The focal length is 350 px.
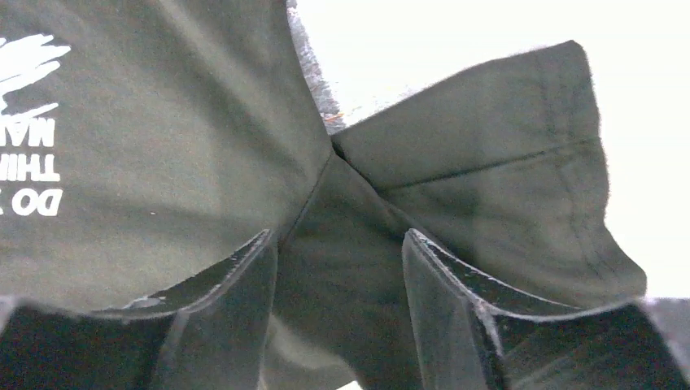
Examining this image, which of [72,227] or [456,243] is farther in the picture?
[72,227]

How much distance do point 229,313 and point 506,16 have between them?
5.86 inches

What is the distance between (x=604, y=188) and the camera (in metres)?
0.136

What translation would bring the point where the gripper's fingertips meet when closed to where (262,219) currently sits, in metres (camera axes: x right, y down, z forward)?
(-0.033, -0.007, 0.001)

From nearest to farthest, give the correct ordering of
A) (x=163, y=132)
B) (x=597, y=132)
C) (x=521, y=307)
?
(x=521, y=307)
(x=597, y=132)
(x=163, y=132)

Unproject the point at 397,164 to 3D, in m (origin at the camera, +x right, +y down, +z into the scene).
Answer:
(0.022, -0.013, 0.141)

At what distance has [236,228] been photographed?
0.154 m

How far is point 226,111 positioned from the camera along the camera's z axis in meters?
0.149

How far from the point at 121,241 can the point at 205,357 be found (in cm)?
12.4

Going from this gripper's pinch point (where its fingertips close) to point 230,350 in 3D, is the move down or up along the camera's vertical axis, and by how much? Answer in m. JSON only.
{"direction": "down", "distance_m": 0.021}

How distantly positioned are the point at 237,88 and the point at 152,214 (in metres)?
0.071

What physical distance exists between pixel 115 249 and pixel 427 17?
176 mm

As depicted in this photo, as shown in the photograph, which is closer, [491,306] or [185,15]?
[491,306]

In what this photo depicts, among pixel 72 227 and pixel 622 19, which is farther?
pixel 72 227

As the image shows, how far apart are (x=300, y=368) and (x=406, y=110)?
11.8 centimetres

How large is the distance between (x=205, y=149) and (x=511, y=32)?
137 mm

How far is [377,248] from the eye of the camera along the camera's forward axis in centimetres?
14.2

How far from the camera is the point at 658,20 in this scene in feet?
0.446

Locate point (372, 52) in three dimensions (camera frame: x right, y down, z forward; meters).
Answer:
(0.012, -0.061, 0.148)

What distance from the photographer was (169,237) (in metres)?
0.162

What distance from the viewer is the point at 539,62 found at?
130 mm

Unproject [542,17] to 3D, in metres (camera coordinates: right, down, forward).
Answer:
(0.080, -0.072, 0.140)

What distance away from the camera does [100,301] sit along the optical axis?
0.557 feet

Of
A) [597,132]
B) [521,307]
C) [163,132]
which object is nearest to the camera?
[521,307]

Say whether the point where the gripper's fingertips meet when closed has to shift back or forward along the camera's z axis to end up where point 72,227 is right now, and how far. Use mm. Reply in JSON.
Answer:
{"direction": "forward", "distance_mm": 20}

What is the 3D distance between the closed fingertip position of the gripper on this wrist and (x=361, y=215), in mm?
14

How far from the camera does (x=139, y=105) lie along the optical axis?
16.0cm
